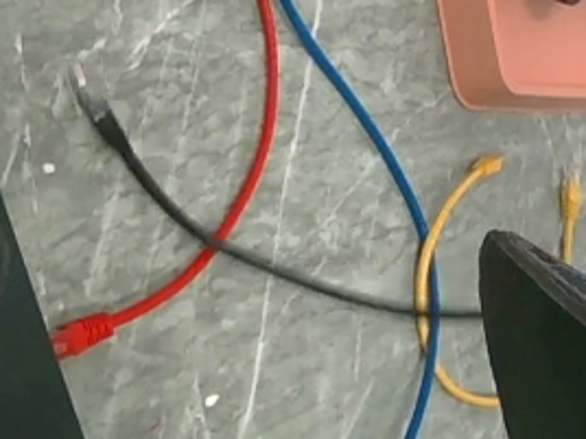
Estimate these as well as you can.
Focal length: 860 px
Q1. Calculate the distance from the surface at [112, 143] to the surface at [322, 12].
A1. Somewhere around 17.2 cm.

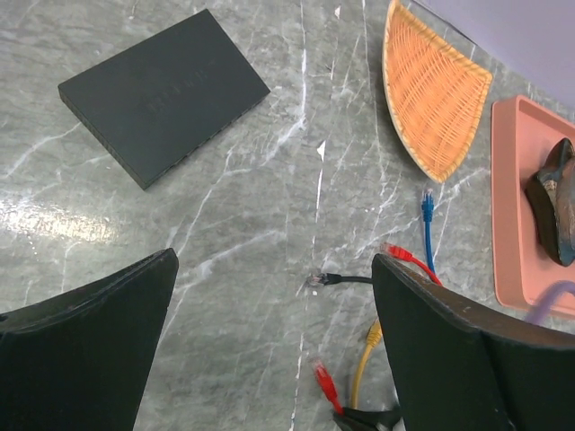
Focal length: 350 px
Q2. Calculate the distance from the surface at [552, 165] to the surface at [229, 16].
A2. Somewhere around 53.5 cm.

